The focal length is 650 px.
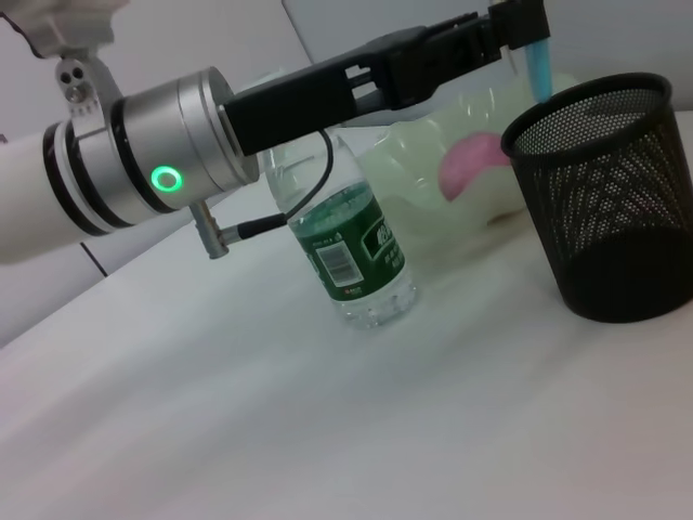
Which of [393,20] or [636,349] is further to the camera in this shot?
[393,20]

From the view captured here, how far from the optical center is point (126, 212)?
0.33 m

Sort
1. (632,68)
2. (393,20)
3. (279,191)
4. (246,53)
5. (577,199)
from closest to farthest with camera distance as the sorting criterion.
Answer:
(577,199) < (279,191) < (632,68) < (393,20) < (246,53)

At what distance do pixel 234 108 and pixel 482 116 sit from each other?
36.0 centimetres

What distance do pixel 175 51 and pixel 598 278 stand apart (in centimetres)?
69.2

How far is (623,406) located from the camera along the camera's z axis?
0.30 metres

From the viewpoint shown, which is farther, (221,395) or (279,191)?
(221,395)

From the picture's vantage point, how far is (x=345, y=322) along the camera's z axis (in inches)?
18.73

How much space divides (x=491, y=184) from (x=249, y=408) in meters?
0.22

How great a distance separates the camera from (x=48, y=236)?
329 millimetres

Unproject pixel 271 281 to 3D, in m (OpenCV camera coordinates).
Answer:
(-0.076, 0.018, 0.602)

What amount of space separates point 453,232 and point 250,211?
38.3 centimetres

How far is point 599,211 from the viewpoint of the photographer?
0.32 m

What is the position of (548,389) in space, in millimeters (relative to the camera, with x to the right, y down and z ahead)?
(97, 64, 329)

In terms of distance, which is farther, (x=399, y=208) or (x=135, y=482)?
(x=399, y=208)

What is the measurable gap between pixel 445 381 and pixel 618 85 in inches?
7.25

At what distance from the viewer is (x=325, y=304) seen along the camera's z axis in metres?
0.51

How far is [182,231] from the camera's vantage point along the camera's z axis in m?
0.87

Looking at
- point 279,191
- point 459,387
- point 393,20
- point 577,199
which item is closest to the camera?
point 577,199

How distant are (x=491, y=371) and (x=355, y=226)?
0.401 feet

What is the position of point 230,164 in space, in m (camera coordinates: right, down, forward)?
(-0.059, -0.046, 0.311)

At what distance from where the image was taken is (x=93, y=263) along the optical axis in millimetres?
870

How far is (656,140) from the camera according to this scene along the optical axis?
30.2 centimetres
